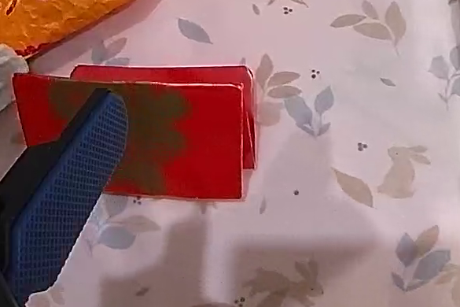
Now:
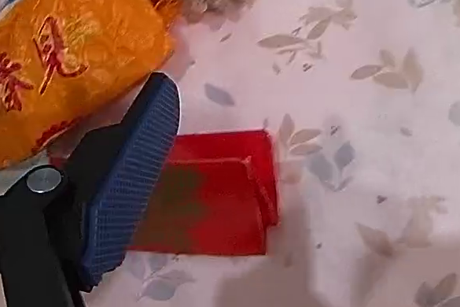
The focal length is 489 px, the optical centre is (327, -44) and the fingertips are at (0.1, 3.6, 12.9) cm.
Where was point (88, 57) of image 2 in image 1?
out of view
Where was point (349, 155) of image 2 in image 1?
[329, 100]
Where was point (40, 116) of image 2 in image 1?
[3, 38]
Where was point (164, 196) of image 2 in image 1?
[137, 132]
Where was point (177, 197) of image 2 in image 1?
[151, 131]
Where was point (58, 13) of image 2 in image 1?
out of view
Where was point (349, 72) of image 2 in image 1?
[331, 19]
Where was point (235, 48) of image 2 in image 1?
out of view
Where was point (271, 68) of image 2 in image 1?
[250, 7]
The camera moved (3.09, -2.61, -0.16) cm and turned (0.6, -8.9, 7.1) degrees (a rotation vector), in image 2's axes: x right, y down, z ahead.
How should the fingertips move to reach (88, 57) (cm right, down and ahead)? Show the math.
Same point in image 1: out of view, so can't triangulate
Depth by eye ≈ 21.2 cm
Right of the camera ≈ -11.5 cm
Down from the camera ≈ 4.9 cm
Offset = (right, down, depth) - fingertips = (-11.5, 4.9, 21.2) - (0.1, 3.6, 12.9) = (-11.6, 1.3, 8.3) cm
Between the fingers? no
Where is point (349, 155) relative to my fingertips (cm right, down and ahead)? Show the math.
Same point in image 1: (329, 100)
Lens distortion: noticeable, but triangulation still works here
Corrected for the turn = (329, 100) rotated by (-0.6, 8.9, -7.1) degrees = (424, 102)
Parallax in x = 424 - 349 = 75 px
Pixels from centre = 424 - 327 = 97 px
Depth = (focal length × move right - pixels from centre × move ahead) / parallax = (489 × 3.09 - 97 × (-0.16)) / 75 = (1511.01 - (-15.52)) / 75 = 1526.53 / 75 = 20.4 cm
Right of the camera ≈ 1.0 cm
Down from the camera ≈ 8.8 cm
Offset = (right, down, depth) - fingertips = (1.0, 8.8, 20.4) - (0.1, 3.6, 12.9) = (0.9, 5.2, 7.5) cm
Between the fingers? no
